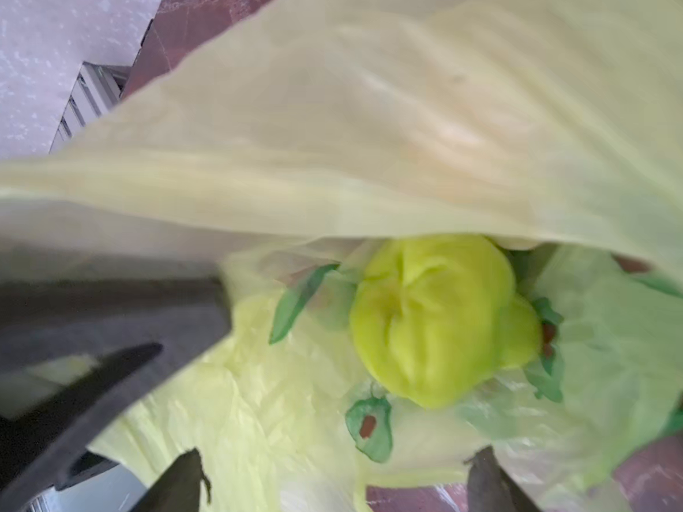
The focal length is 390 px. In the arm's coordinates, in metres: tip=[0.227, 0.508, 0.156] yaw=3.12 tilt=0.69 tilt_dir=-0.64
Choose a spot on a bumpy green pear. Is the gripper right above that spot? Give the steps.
Bumpy green pear: at (436, 320)
Spot straight below the gripper: (413, 394)
Error right in the picture ≈ 0.007 m
Error up in the picture ≈ 0.025 m
Picture right, in the arm's axes = (cos(yaw), sin(yaw)) = (cos(3.12), sin(3.12)) = (-1.000, 0.022)
Picture up, in the arm's axes = (-sin(yaw), cos(yaw)) = (-0.022, -1.000)
Move = error right · picture right + error up · picture up = 0.007 · (-1.000, 0.022) + 0.025 · (-0.022, -1.000) = (-0.008, -0.025) m
Target = tip + move = (0.227, 0.508) + (-0.008, -0.025) = (0.219, 0.483) m
Distance to move = √((-0.008)² + (-0.025)²) = 0.026 m
Lined up (within 0.02 m)? 0.026 ≥ 0.02, so no
